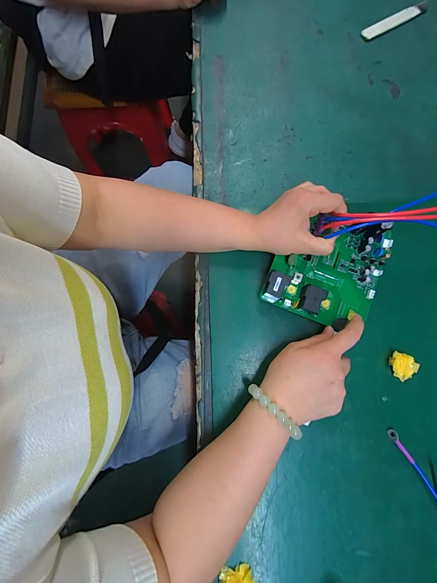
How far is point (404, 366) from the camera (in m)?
0.343
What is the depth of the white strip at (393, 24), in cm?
47.1
